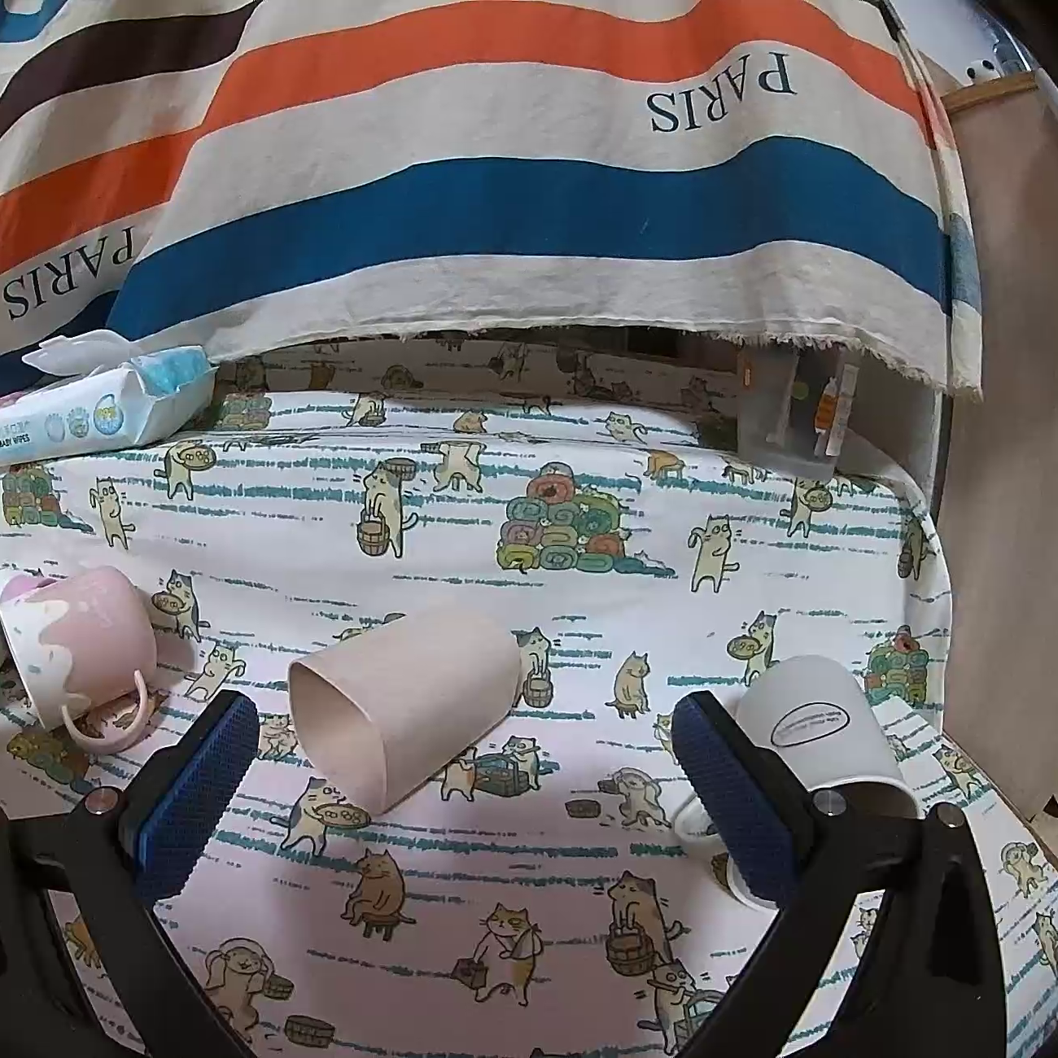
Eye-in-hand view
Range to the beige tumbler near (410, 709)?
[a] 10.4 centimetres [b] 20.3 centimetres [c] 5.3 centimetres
b
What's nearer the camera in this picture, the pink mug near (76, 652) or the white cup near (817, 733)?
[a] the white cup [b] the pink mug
a
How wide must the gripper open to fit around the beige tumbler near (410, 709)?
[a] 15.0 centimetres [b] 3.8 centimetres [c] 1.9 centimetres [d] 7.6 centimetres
d
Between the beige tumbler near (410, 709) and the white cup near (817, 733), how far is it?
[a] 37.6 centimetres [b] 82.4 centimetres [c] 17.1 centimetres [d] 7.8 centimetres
c
